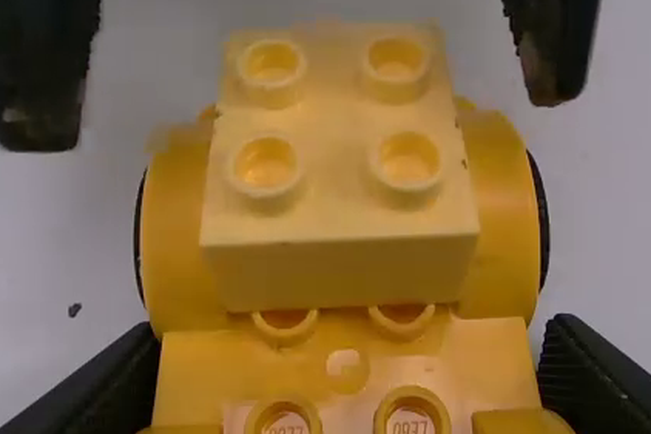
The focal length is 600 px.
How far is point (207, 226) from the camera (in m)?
0.071
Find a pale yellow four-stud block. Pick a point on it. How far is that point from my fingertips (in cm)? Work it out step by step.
Where the fingertips would meet: at (357, 353), depth: about 9.5 cm
Pale yellow four-stud block: at (343, 159), depth: about 7.6 cm
Ahead = object depth - fingertip depth = 7.6 - 9.5 = -1.9 cm
Right of the fingertips: about -0.2 cm
Down from the fingertips: about -3.1 cm
Total distance = sqrt(ahead^2 + right^2 + down^2) = sqrt((-1.9)^2 + (-0.2)^2 + (-3.1)^2) = 3.6 cm
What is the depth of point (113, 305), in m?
0.108
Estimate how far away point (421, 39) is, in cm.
8.6
